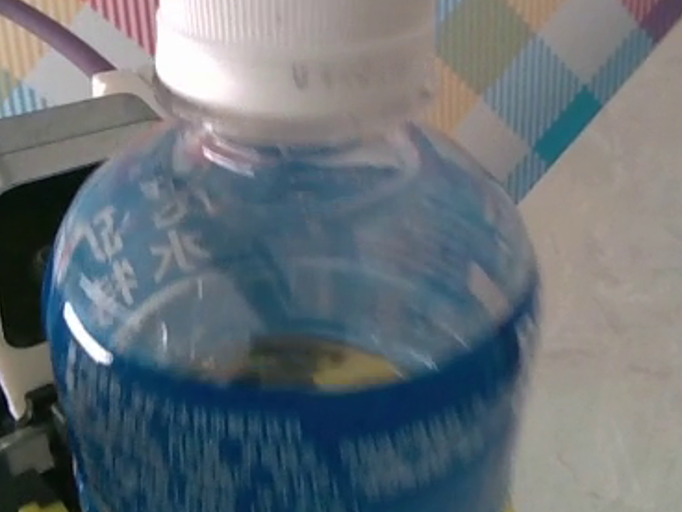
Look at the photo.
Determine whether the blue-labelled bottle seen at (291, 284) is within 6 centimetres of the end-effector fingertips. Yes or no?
yes

